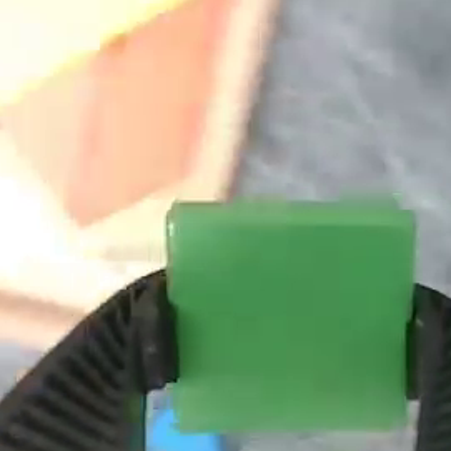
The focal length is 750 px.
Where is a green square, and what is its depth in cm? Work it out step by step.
Location: (292, 292)
Opposite edges: (177, 315), (408, 315)
Apparent span = 408 − 177 = 231 px
Physical span ≈ 3.7 cm
Distance from the camera = focal length × physical span / apparent span = 750 × 3.7 / 231 = 12.0 cm
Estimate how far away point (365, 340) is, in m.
0.12
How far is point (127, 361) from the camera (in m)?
0.10
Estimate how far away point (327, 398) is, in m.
0.12
